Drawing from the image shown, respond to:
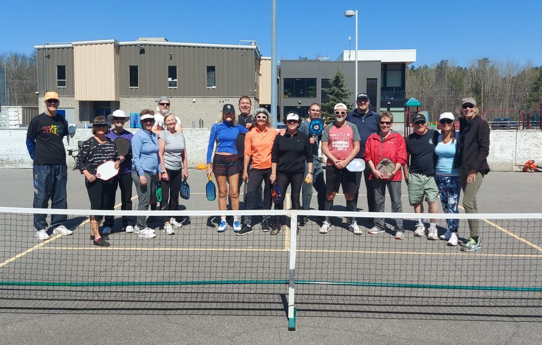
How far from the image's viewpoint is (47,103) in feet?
22.5

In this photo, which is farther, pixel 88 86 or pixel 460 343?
pixel 88 86

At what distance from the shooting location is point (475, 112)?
6.43 m

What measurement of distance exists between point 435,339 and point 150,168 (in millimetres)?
4814

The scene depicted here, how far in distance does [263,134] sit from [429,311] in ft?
12.7

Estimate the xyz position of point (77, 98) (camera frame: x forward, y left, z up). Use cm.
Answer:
(3950, 1618, 618)

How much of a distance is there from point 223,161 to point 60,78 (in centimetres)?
3790

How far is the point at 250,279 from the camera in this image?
5.18 metres

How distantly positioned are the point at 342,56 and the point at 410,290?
56.6 meters

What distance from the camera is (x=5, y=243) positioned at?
6.84 meters

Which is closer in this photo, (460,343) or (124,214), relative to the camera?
(460,343)

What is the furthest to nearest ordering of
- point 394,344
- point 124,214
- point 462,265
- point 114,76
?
point 114,76 > point 462,265 > point 124,214 > point 394,344

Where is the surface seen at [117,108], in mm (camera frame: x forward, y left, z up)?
(39531, 12869, 5338)

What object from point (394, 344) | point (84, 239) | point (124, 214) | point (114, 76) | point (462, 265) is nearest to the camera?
point (394, 344)

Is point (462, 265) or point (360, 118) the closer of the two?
point (462, 265)

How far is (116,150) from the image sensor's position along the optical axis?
6.92 metres

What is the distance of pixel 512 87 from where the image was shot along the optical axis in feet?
252

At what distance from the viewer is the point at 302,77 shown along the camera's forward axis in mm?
52656

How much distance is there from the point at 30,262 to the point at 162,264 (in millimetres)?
1659

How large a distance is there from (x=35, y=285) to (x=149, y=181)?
2.68 meters

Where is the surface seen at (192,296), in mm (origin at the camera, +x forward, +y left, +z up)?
(4793, 798, -1260)

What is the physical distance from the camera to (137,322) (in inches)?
163

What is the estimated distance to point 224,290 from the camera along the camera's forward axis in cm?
500
